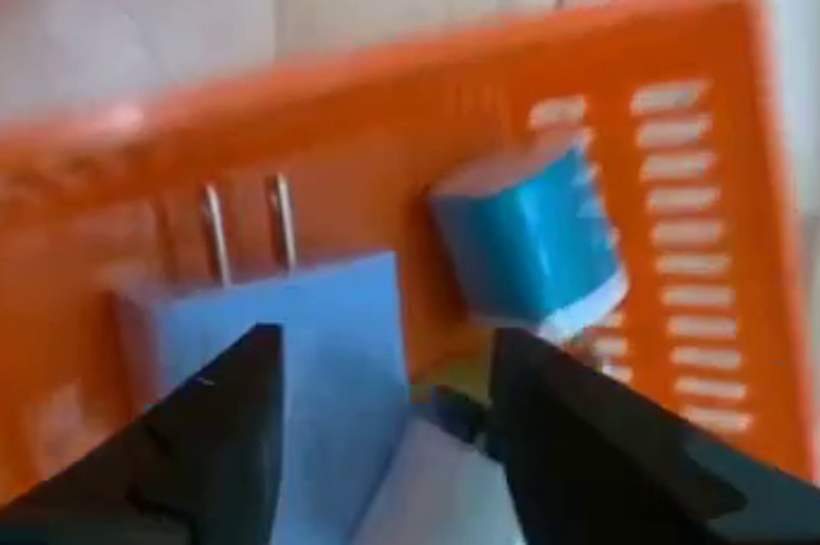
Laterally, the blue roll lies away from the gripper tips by 0.031 metres right.
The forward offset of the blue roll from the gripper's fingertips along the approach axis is 0.046 metres.
